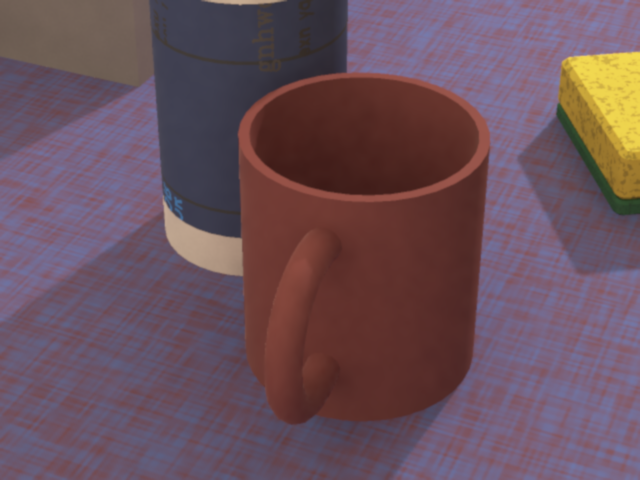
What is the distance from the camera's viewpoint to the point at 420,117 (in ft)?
1.403

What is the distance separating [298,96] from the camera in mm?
423

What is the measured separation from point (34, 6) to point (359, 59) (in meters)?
0.132

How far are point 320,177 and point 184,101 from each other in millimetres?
48

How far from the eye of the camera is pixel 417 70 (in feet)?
1.927

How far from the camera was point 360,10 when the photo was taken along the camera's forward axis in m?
0.632

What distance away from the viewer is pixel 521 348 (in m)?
0.442

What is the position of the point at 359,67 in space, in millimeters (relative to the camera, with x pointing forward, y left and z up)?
(589, -16, 70)

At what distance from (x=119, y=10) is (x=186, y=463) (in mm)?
222

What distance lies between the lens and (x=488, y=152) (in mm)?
394

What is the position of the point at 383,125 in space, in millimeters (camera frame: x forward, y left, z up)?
(434, -19, 34)

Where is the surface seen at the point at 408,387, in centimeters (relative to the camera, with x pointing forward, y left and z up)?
(41.1, -2.5, -4.2)

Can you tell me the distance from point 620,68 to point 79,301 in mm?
219

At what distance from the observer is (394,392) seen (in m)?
0.410

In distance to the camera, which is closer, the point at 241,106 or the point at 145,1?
the point at 241,106

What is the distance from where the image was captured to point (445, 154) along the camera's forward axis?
427mm

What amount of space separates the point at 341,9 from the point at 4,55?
207 millimetres

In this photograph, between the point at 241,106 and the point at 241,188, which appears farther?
the point at 241,106

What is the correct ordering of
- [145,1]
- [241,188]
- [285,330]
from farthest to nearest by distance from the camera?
1. [145,1]
2. [241,188]
3. [285,330]

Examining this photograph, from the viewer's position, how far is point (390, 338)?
0.398 m

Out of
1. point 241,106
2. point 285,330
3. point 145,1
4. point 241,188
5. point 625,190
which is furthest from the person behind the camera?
point 145,1

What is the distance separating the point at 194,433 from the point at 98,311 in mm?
66

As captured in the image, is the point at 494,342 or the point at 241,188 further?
the point at 494,342
